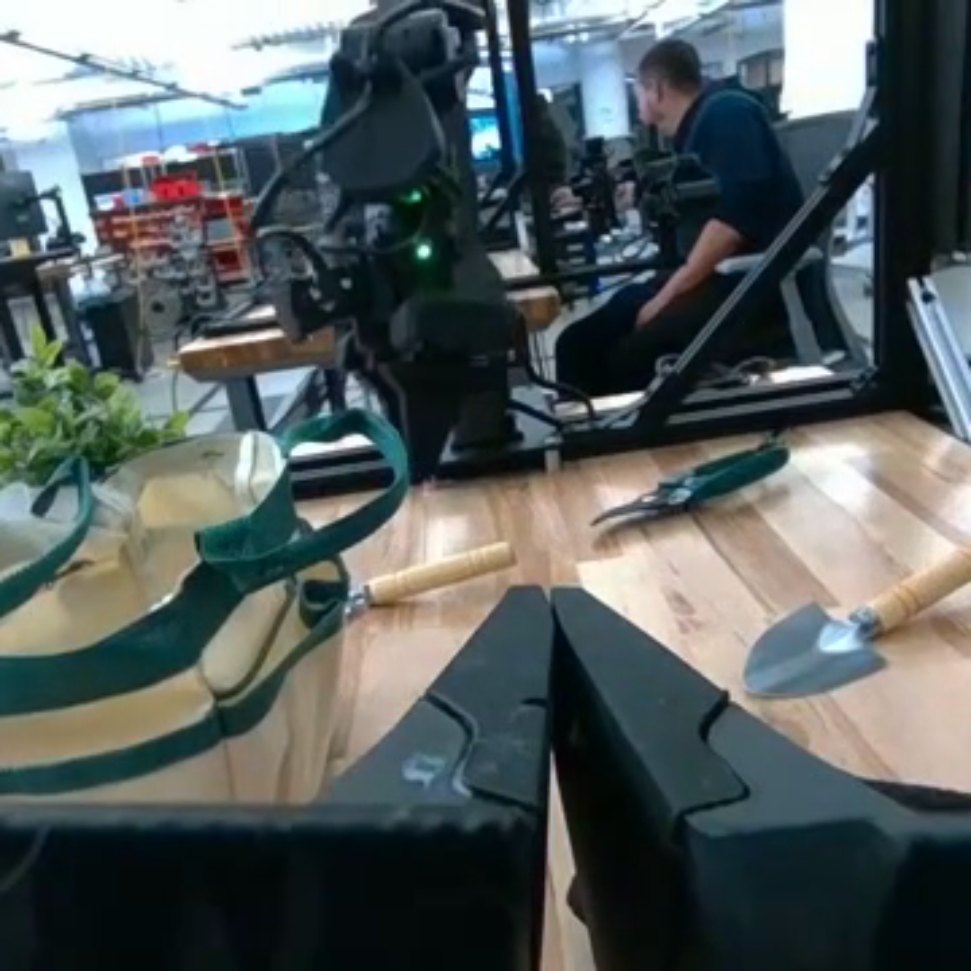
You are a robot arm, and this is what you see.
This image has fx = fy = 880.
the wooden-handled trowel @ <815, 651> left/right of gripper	right
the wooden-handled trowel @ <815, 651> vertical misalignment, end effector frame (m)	0.181 down
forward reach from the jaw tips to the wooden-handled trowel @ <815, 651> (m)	0.308
